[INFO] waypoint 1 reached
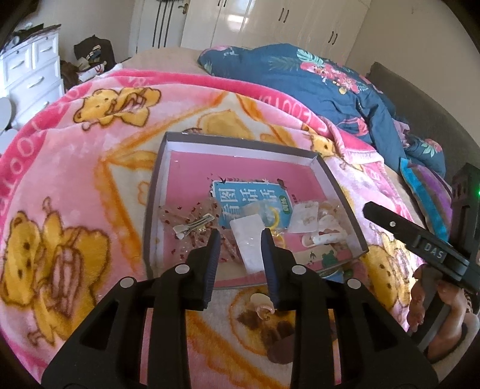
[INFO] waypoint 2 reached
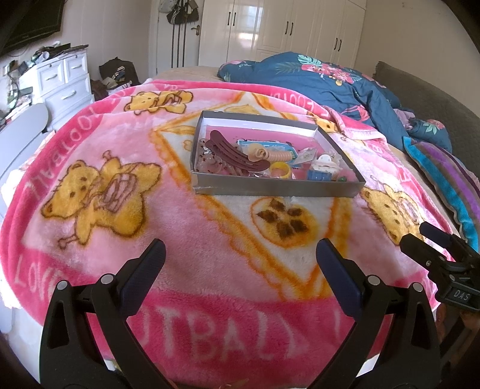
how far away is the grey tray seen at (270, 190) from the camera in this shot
Estimated at 0.265 m.

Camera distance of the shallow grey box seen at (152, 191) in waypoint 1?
I'd estimate 0.198 m.

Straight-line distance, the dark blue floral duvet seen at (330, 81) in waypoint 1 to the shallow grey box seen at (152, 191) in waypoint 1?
The distance is about 0.586 m.

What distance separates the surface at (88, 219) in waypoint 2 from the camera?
Roughly 0.181 m from the viewpoint.

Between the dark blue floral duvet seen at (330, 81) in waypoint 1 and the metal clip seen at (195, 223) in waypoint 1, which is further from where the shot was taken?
The farther one is the dark blue floral duvet.

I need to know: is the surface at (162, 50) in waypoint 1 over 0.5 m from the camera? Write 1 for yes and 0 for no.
1

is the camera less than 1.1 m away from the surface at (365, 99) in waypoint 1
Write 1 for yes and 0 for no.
1

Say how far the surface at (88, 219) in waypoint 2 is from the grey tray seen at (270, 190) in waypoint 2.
Approximately 0.260 m.

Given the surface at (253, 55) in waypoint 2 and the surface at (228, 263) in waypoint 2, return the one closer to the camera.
That's the surface at (228, 263) in waypoint 2.

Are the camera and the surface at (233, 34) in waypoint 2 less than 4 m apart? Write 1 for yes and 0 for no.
1

